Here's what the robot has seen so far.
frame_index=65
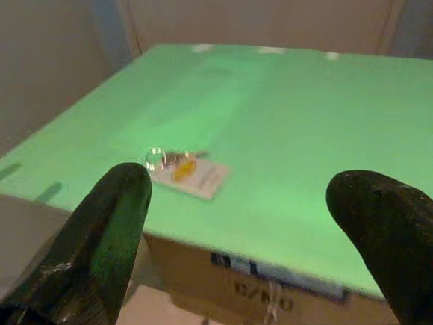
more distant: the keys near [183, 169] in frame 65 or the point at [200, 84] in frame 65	the point at [200, 84] in frame 65
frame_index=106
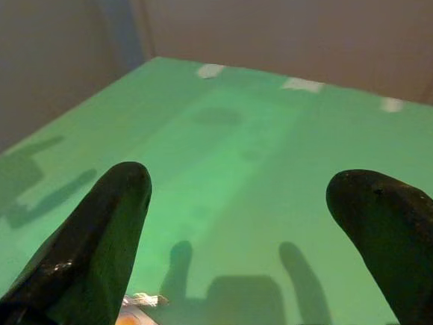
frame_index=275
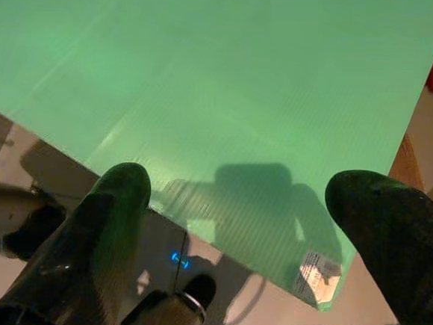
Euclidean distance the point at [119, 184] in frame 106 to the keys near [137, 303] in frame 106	141 mm
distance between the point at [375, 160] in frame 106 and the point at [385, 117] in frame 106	83 mm
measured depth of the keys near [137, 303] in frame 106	194 mm
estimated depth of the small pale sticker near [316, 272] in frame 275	179 mm
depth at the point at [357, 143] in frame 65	382 mm
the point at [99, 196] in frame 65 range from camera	77 mm
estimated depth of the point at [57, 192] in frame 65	339 mm
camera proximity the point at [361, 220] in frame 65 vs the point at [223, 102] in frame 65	the point at [361, 220] in frame 65
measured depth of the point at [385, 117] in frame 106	343 mm
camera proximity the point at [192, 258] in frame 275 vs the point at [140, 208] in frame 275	the point at [140, 208] in frame 275
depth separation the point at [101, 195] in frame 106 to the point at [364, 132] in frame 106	246 mm
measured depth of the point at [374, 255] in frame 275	79 mm
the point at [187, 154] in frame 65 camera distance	374 mm
